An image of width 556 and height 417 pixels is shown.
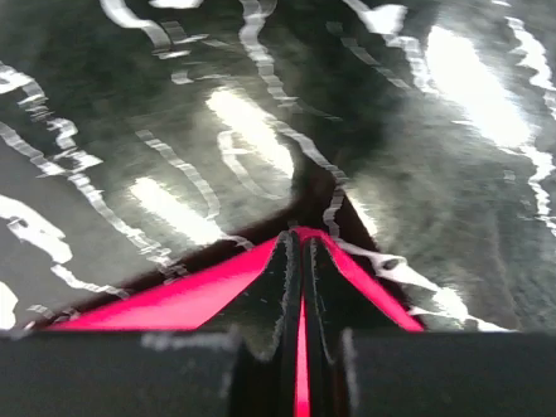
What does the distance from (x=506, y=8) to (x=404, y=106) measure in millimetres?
34

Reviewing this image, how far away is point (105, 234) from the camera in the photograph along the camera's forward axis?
0.18 m

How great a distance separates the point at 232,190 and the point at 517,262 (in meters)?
0.10

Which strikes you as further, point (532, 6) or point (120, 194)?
point (120, 194)

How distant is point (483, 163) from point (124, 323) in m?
0.14

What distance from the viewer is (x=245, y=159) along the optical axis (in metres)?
0.15

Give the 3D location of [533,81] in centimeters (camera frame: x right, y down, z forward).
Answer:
(6.6, -3.3, 12.1)

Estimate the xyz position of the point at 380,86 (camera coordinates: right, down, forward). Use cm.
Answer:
(2.7, -3.3, 12.9)

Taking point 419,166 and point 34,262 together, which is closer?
point 419,166

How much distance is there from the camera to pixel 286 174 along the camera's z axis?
0.494 feet

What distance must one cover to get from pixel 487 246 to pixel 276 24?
0.10m

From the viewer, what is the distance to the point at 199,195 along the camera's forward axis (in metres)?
0.16

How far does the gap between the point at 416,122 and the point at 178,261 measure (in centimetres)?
9.7

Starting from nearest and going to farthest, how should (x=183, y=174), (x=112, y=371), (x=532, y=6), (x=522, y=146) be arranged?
(x=112, y=371) < (x=532, y=6) < (x=522, y=146) < (x=183, y=174)

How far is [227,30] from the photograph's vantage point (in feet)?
0.41

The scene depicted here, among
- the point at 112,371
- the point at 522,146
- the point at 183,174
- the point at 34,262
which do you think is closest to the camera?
the point at 112,371

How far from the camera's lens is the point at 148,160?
0.509ft

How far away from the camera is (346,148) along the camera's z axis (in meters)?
0.14

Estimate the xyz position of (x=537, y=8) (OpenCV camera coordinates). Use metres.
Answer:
(0.062, -0.048, 0.111)

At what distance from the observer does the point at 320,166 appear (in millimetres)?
147

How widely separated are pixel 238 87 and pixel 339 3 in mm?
36

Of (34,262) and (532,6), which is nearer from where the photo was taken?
(532,6)

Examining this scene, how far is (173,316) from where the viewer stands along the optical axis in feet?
0.62
